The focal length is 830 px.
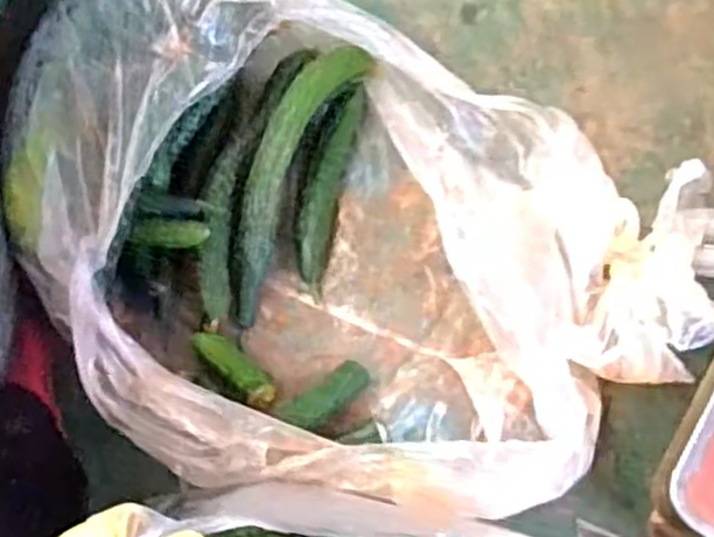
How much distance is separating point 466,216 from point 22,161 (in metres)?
0.410

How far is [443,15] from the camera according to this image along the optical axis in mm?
940

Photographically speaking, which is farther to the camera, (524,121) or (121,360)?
(524,121)

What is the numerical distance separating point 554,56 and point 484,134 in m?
0.156

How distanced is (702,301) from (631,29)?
0.362 meters

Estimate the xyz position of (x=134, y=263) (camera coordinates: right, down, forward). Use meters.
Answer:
(-0.216, -0.005, 0.790)

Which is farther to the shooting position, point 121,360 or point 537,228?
point 537,228

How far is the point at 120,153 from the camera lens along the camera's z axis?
63.8 cm

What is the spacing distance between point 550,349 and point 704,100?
418 mm

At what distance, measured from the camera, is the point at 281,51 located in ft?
2.849

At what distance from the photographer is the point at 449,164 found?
0.859 meters

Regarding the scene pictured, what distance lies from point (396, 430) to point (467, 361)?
95 millimetres

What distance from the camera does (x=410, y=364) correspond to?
2.641ft

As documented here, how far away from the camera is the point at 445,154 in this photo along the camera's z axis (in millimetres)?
864

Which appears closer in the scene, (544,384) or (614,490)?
(544,384)

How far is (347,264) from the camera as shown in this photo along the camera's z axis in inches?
32.34

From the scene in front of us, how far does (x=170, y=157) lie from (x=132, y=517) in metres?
0.434

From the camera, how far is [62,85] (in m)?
0.662

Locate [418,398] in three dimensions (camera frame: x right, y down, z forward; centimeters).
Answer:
(5.6, 12.4, 79.6)

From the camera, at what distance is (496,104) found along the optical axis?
32.08 inches

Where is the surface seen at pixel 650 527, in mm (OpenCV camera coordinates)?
(259, 233, 778)
